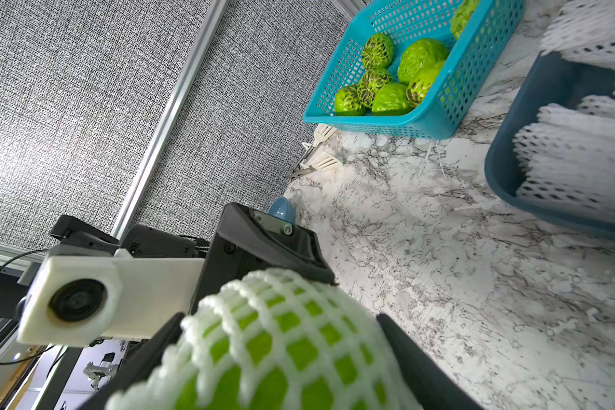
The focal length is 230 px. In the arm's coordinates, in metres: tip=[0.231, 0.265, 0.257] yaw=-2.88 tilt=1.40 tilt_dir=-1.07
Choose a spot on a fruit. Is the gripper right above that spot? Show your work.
Fruit: at (427, 52)
Spot straight below the gripper: (525, 399)
Gap right in the image ~ 0.137 m (measured parallel to the ground, though from here the point appears left of the landing spot)
Gap up in the image ~ 0.381 m
Image right, in the arm's axes = (cos(yaw), sin(yaw)) = (cos(-2.88), sin(-2.88)) = (-0.966, -0.259)
Image up, in the arm's axes = (-sin(yaw), cos(yaw)) = (0.259, -0.966)
Move = gap right * image right + gap up * image up = 0.137 * (-0.966, -0.259) + 0.381 * (0.259, -0.966) = (-0.034, -0.404) m
New position = tip + move = (0.231, 0.265) + (-0.034, -0.404) = (0.197, -0.139) m
Distance to move = sqrt((-0.034)**2 + (-0.404)**2) = 0.405 m
Lined up (within 0.02 m)? 0.405 >= 0.02, so no
